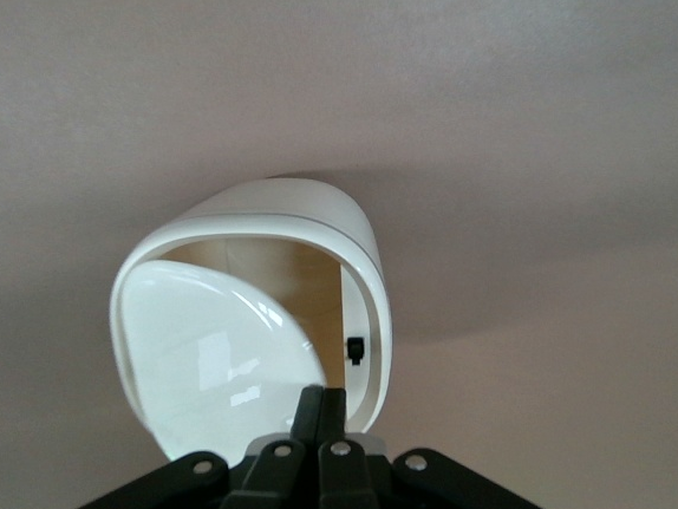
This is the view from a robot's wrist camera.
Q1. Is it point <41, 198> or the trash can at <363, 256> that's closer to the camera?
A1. The trash can at <363, 256> sits closer.

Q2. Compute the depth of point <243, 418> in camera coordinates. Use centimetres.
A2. The depth is 21.2 cm.

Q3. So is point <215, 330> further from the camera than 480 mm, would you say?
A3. No

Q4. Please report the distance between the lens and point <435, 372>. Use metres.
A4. It's roughly 0.367 m from the lens.

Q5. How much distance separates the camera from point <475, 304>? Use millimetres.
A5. Estimated at 345 mm.

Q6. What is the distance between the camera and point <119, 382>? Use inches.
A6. It's roughly 15.1 in from the lens.

